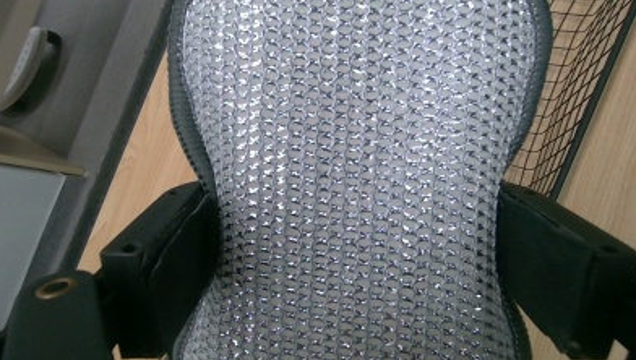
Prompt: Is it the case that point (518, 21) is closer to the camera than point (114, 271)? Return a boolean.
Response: False

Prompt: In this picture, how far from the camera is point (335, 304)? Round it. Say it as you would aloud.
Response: Three inches.

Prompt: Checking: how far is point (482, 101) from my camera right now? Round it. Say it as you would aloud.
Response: Three inches.

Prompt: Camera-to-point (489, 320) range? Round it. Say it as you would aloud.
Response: Three inches.

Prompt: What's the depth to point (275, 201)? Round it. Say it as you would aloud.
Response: Three inches.

